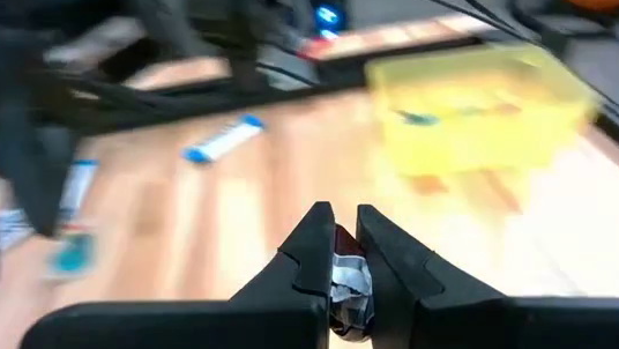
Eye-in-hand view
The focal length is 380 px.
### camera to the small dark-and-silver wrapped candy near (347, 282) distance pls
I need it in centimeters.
around 9 cm

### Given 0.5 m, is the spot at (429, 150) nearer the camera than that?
yes

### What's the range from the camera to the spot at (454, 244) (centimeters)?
around 31 cm

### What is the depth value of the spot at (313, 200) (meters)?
around 0.36 m

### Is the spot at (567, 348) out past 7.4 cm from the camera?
no

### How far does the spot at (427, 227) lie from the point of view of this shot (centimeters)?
around 32 cm

